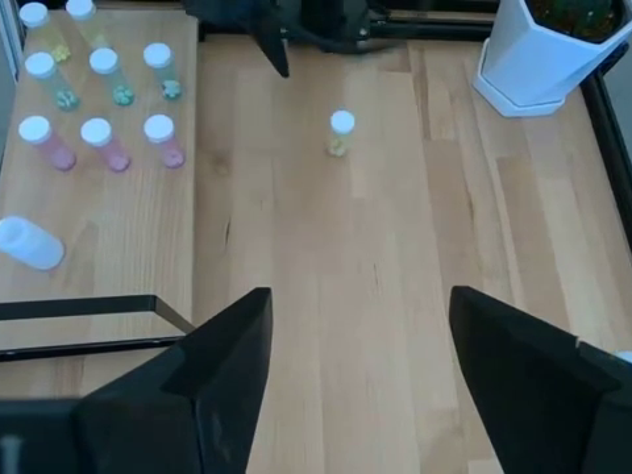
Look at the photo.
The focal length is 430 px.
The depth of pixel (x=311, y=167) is 519 millimeters.
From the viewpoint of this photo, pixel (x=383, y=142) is 538 millimeters away.
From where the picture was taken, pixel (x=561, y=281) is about 489 millimeters away.
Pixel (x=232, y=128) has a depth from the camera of 531 millimeters.
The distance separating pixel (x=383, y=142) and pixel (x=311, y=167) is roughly 100 millimeters.
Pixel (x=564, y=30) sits 455 millimeters from the camera.
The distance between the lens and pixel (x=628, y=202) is 517 millimeters.
